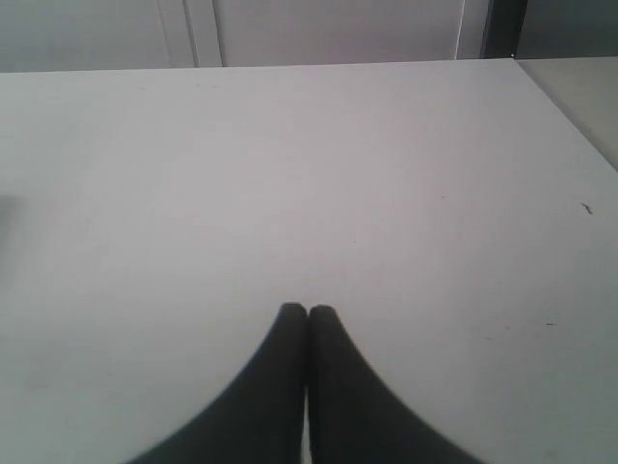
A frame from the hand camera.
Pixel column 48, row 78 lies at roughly 59.2 cm from the camera.
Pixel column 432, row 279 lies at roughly 29.0 cm from the camera.
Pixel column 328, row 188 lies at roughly 37.2 cm from the camera.
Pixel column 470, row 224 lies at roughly 32.7 cm from the camera.
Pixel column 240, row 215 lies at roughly 35.0 cm from the camera.
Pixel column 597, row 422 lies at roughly 21.5 cm from the camera.
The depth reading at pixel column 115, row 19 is 60.6 cm.
